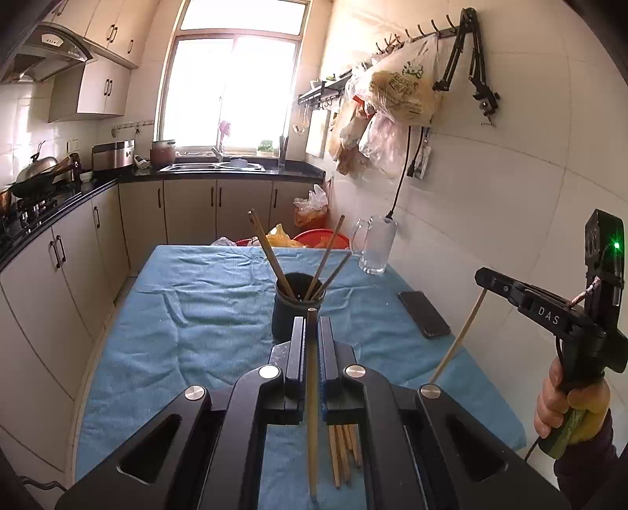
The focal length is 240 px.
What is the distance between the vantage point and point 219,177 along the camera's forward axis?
1380 mm

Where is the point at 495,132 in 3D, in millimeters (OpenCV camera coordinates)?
(471, -332, 419)

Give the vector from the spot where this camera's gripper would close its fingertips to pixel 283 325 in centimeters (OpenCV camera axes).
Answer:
(-4.6, 6.8, 24.9)

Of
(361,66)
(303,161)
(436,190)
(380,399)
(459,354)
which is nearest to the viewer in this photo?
(380,399)

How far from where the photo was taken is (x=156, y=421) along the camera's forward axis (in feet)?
0.16

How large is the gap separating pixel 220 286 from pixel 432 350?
1.542 feet

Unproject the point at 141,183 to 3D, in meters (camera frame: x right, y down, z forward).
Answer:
(-1.107, -0.503, 1.222)

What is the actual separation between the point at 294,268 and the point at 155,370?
419 mm

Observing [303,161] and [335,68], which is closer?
[335,68]

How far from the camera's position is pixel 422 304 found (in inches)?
21.75

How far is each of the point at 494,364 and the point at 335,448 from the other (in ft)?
1.58

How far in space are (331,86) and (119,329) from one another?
4.916 ft

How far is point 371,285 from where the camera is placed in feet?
2.01

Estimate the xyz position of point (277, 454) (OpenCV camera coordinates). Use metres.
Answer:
(-0.043, 0.234, 0.221)

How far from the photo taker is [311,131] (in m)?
1.71

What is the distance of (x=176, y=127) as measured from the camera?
162.2cm

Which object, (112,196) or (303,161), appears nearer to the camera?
(112,196)

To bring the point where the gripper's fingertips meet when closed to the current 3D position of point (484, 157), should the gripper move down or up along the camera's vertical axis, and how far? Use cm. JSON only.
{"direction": "up", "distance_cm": 31.0}

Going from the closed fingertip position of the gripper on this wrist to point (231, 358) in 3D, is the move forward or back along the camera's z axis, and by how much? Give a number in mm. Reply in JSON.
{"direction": "forward", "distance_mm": 215}

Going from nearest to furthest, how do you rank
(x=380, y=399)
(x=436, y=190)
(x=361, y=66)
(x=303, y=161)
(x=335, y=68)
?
1. (x=380, y=399)
2. (x=436, y=190)
3. (x=361, y=66)
4. (x=335, y=68)
5. (x=303, y=161)

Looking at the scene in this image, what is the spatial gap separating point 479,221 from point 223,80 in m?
2.13

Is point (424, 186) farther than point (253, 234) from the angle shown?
No

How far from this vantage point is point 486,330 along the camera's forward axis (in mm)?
488

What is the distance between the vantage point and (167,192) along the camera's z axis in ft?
4.30

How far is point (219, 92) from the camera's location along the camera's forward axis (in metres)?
1.58

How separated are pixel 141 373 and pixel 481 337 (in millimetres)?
739

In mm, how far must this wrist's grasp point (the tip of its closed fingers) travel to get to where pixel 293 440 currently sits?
225
